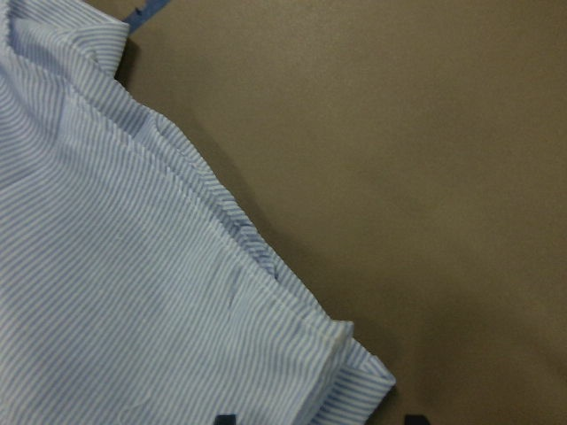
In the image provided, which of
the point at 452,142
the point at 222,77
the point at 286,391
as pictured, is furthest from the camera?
the point at 222,77

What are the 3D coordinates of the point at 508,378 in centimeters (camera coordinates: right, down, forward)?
(8.4, 6.3, 15.3)

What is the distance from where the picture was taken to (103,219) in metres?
0.184

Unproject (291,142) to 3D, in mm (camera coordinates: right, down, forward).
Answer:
(3, -31, 186)

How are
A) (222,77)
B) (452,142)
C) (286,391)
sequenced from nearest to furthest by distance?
(286,391) → (452,142) → (222,77)

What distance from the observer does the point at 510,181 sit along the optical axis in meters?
0.164

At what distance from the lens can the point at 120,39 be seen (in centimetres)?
20.1

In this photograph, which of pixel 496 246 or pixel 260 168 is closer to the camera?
pixel 496 246

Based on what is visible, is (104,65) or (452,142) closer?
(452,142)

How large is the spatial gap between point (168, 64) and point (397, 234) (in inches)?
5.45

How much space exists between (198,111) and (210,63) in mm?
25

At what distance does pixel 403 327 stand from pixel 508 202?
65 mm

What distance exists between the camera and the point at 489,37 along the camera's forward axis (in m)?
0.176

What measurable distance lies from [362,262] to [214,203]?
6.8 cm

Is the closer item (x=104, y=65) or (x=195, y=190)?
(x=195, y=190)

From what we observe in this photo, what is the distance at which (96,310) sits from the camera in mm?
175

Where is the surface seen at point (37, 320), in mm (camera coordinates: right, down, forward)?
(-103, 46, 171)

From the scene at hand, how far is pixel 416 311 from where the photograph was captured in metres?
0.163

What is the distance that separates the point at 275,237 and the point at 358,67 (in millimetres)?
85

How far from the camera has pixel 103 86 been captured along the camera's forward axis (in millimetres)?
184

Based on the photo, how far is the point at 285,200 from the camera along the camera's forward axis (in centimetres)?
18.1

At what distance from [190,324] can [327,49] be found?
5.39 inches

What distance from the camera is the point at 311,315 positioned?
0.147 meters
